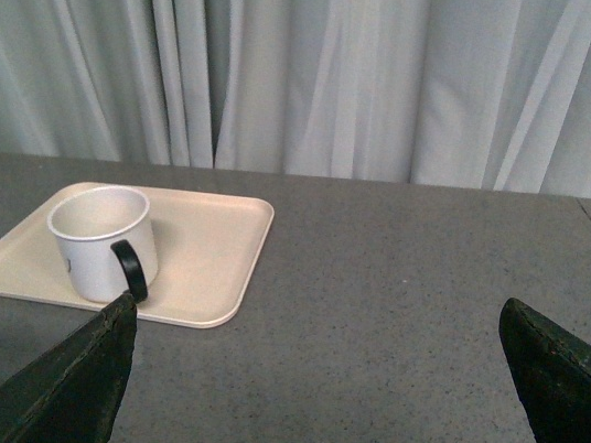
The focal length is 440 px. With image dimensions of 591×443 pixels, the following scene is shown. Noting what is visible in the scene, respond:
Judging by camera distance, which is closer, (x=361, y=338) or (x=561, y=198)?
(x=361, y=338)

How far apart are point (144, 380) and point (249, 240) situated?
0.210 meters

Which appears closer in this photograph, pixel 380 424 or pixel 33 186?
pixel 380 424

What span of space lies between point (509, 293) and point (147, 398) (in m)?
0.361

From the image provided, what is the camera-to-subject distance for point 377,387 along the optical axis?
36.1cm

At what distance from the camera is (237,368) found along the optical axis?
0.375 meters

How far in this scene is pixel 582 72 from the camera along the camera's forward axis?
0.510 m

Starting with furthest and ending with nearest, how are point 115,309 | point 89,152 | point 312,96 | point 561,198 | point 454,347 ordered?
point 89,152 > point 561,198 > point 312,96 > point 454,347 > point 115,309

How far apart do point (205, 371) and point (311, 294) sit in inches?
5.21

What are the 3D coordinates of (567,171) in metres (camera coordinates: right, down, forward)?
(0.361, -0.067, 0.588)

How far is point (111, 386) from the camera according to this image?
8.6 centimetres

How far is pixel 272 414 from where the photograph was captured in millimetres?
340

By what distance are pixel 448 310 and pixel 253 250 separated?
21.9 cm

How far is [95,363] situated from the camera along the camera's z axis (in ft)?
0.259

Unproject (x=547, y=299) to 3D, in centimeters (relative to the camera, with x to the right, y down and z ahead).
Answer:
(25.5, 7.9, 45.1)

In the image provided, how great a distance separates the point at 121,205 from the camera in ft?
1.512

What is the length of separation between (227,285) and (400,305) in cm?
17.7

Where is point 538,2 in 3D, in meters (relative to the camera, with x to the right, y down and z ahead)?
(0.260, -0.234, 0.468)

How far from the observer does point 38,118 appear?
0.696m

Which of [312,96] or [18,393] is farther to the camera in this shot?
[312,96]

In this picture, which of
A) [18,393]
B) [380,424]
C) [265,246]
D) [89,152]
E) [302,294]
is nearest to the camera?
[18,393]

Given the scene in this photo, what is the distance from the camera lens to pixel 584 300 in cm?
45.1

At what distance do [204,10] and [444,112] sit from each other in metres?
0.335
